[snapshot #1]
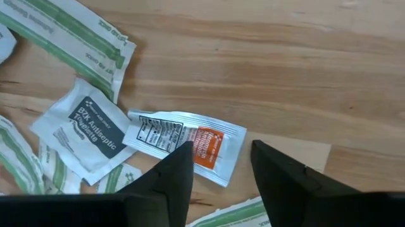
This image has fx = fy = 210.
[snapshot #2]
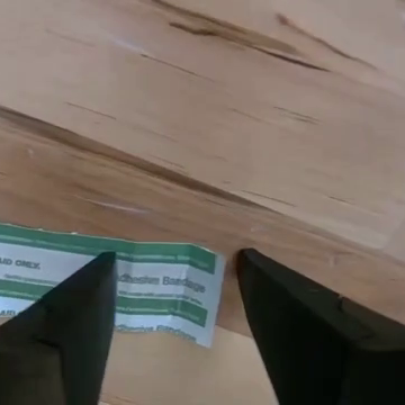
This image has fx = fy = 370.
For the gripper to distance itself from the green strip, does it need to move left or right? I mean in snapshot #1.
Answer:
Right.
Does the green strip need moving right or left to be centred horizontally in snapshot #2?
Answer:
Right.
